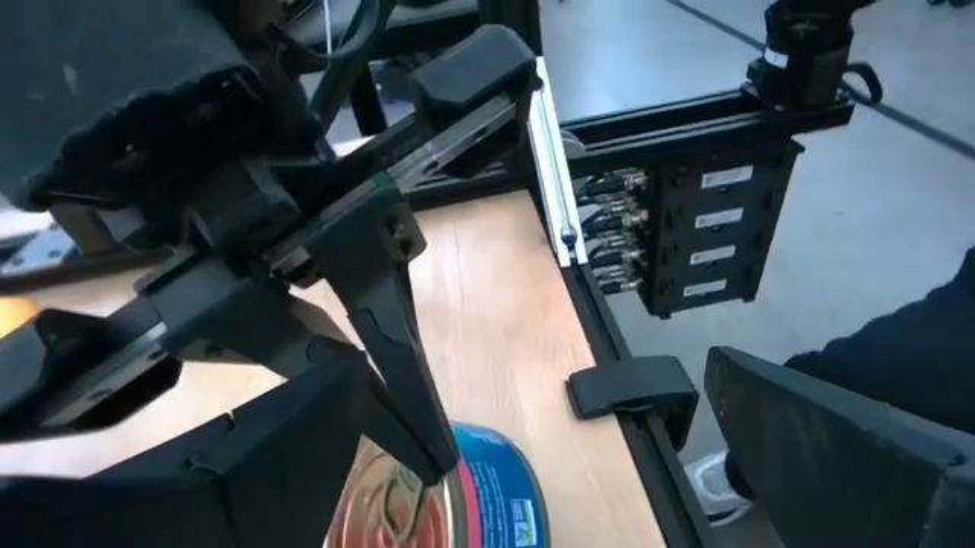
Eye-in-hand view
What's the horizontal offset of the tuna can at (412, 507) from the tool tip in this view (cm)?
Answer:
left: 4.1 centimeters
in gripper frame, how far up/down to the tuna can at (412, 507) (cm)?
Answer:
down: 9.2 centimeters
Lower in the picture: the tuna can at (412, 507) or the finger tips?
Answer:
the tuna can at (412, 507)
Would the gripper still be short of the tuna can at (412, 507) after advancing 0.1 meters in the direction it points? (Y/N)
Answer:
N
